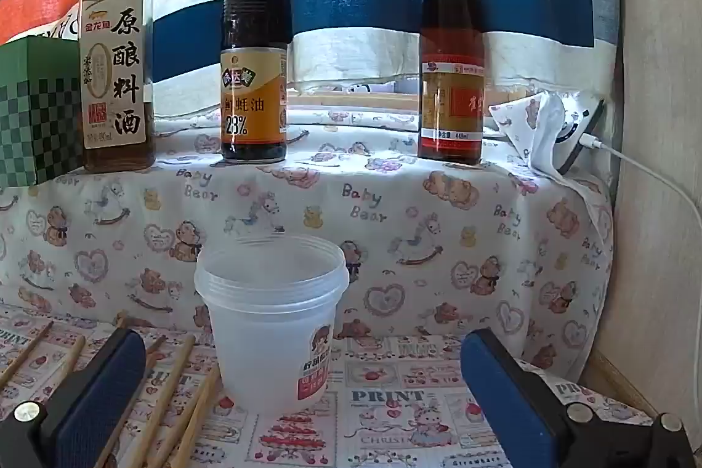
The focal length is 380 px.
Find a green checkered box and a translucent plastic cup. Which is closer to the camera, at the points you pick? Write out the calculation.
Green checkered box: at (4, 108), depth ≈ 24.5 cm
Translucent plastic cup: at (271, 291), depth ≈ 20.1 cm
Comparison: 20.1 < 24.5
Answer: translucent plastic cup
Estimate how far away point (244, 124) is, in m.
0.309
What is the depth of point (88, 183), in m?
0.291
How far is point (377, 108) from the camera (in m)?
0.419
